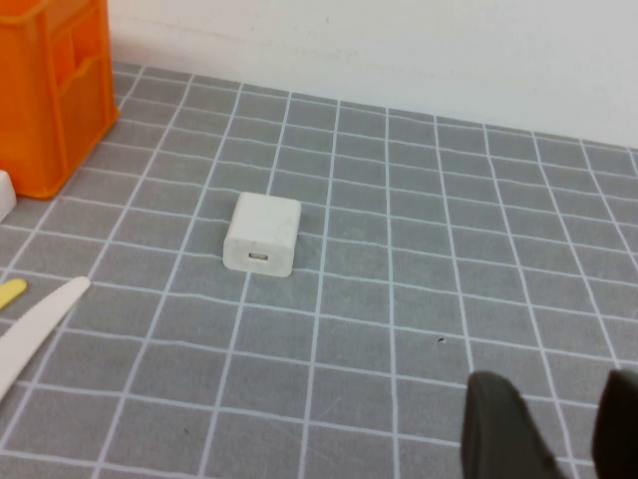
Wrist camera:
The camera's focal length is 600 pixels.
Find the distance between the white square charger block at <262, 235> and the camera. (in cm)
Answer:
Close to 39.0 cm.
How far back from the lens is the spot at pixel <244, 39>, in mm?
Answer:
Estimated at 567 mm.
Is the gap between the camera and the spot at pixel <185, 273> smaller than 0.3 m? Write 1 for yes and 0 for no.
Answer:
0
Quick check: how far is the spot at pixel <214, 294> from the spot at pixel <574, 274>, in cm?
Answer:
approx 26.2 cm
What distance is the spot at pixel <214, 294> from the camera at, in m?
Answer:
The camera is 0.384 m from the spot at pixel <214, 294>.
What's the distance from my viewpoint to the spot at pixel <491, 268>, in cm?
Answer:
It's 43.6 cm away.
